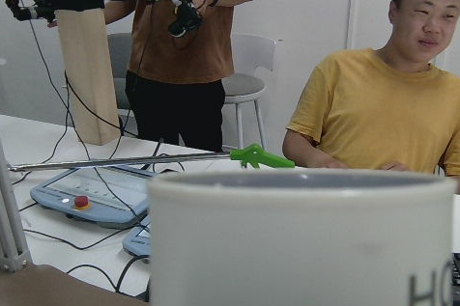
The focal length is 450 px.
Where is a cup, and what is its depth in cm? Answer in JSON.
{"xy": [301, 280], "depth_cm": 11.0}
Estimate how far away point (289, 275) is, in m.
0.110
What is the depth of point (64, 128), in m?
1.489
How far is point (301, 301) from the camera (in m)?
0.111
